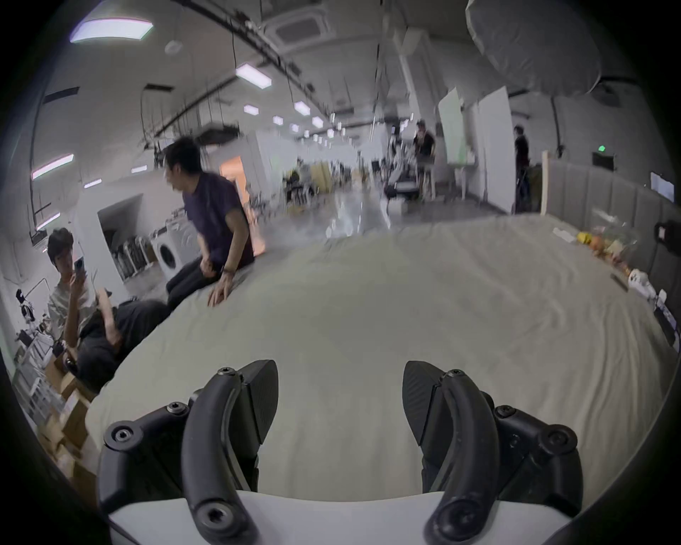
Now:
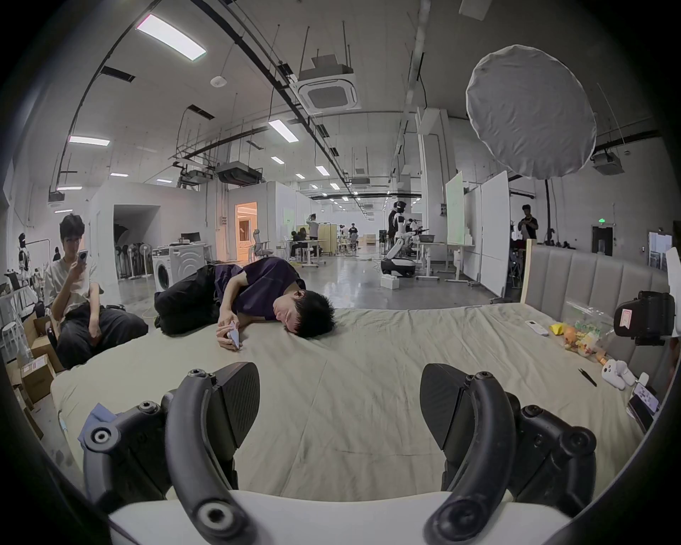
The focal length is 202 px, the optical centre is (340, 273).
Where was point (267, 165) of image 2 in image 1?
[242, 116]
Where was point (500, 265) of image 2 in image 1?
[507, 182]
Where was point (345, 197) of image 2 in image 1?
[330, 132]
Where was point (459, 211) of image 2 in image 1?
[457, 130]
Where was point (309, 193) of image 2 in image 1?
[292, 136]
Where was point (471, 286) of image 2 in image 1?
[479, 205]
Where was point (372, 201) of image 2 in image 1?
[359, 131]
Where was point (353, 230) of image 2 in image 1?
[344, 165]
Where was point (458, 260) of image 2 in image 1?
[461, 181]
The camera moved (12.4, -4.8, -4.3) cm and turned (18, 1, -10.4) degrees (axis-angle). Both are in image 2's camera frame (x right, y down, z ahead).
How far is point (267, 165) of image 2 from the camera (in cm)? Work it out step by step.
Same point in image 1: (242, 116)
Lens distortion: too large to triangulate
Depth ≈ 668.6 cm
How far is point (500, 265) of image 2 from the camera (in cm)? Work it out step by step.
Same point in image 1: (507, 182)
Lens distortion: too large to triangulate
Depth ≈ 226.6 cm
